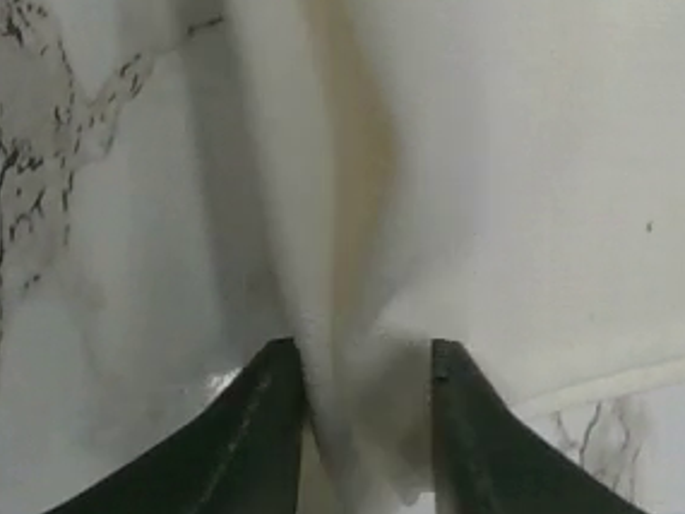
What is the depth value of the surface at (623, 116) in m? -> Approximately 0.17 m.
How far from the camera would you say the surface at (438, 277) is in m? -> 0.17 m.
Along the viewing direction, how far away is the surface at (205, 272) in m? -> Its depth is about 0.17 m.
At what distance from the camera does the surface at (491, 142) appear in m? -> About 0.17 m from the camera.
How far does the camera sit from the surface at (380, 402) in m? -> About 0.18 m from the camera.
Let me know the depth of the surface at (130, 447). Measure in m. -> It's roughly 0.17 m from the lens.
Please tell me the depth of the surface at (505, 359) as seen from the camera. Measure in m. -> Estimated at 0.18 m.
